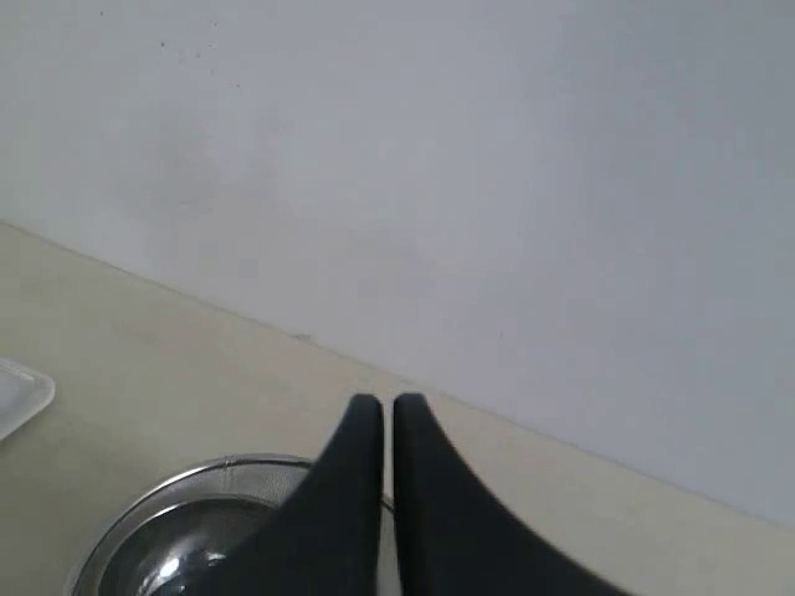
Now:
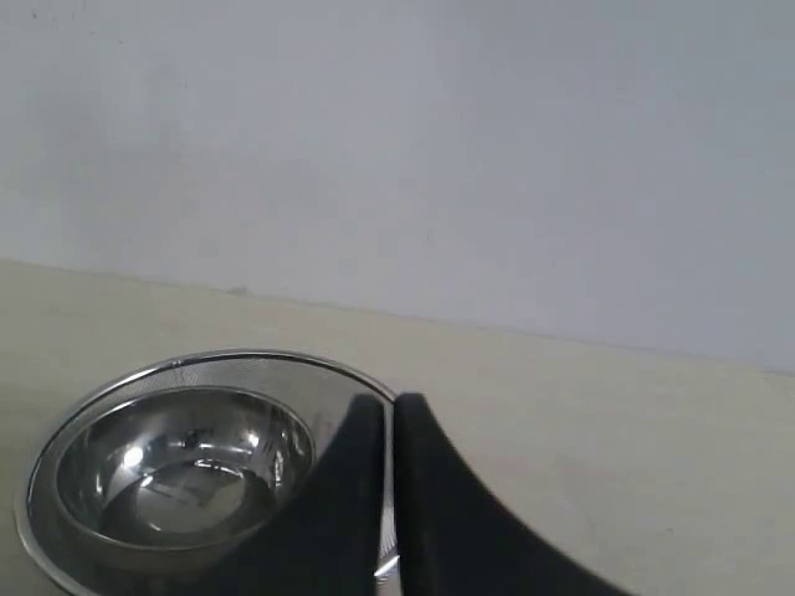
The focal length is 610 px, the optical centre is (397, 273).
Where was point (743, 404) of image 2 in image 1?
out of view
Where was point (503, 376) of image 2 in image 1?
[546, 501]
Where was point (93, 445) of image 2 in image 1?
[136, 549]
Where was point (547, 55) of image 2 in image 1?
[665, 187]
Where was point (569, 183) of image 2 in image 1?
[659, 315]
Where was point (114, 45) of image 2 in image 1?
[233, 91]
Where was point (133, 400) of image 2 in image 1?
[180, 503]
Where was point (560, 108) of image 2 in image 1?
[667, 241]
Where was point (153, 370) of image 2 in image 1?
[204, 468]
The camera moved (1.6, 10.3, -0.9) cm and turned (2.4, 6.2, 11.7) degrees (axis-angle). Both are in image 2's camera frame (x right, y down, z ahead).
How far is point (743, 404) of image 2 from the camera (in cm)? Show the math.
Same point in image 1: out of view, so can't triangulate
Depth by eye ≈ 56.0 cm
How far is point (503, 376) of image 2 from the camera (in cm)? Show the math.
Same point in image 1: (546, 501)
Lens distortion: small
Corrected for the turn = (546, 501) rotated by (-2.4, -6.2, -11.7) degrees = (525, 496)
Shift in y = 496 - 376 = 120 px
Pixels from centre = 496 - 273 = 223 px
Depth = (focal length * move down - pixels from centre * move ahead) / shift = (610 * 10.3 - 223 * (-0.9)) / 120 = (6283 - (-200.7)) / 120 = 6483.7 / 120 = 54.0 cm
